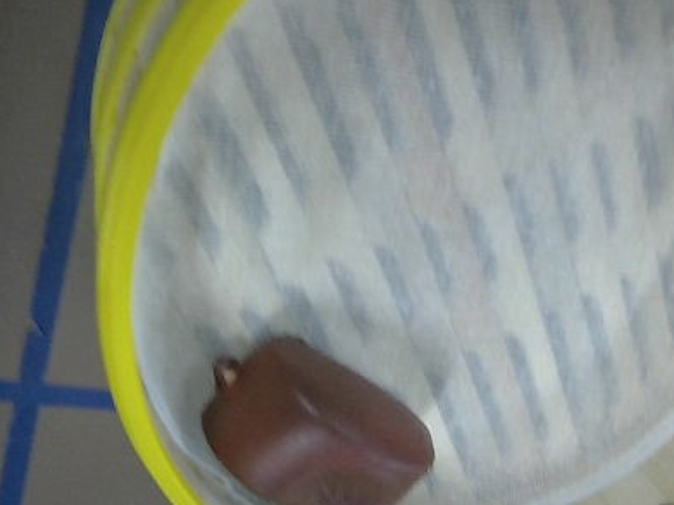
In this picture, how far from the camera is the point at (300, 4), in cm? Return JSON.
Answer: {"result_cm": 19}
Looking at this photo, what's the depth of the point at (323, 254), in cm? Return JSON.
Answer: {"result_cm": 23}
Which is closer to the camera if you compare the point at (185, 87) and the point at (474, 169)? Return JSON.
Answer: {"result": "point at (185, 87)"}
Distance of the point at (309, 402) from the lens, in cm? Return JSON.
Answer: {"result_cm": 23}
